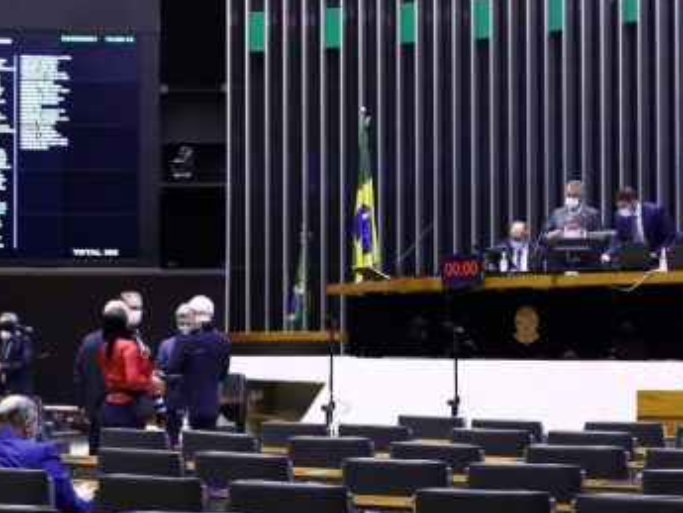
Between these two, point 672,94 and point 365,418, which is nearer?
point 365,418

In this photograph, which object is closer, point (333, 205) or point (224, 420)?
point (224, 420)

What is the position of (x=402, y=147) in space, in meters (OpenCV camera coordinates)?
(0.68, -1.20, 19.14)

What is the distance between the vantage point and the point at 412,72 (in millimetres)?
19205

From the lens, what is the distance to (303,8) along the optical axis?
1965cm

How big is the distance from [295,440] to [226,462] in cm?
118

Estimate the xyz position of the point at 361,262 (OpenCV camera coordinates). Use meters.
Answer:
(0.19, 0.06, 16.36)

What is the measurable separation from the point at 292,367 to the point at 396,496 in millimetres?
7707

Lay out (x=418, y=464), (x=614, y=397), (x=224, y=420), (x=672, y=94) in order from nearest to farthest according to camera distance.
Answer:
(x=418, y=464)
(x=614, y=397)
(x=224, y=420)
(x=672, y=94)

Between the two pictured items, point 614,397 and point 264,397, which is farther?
point 264,397

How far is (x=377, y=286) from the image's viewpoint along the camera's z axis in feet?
45.4

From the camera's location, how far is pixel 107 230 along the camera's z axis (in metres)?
18.6

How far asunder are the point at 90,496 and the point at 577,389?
20.2 feet

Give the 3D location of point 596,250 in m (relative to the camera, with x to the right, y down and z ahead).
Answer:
(1.89, -0.04, 12.79)

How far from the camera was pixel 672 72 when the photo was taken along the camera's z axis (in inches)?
693

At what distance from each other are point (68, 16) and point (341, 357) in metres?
6.40

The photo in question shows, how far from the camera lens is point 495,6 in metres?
18.6

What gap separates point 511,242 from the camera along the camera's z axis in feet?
45.8

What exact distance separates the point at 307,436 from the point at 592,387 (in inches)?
169

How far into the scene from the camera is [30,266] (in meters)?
18.2

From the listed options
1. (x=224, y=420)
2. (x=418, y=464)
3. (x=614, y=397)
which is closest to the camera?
(x=418, y=464)

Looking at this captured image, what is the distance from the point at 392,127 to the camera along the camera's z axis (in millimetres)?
19240

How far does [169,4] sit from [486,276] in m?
8.00
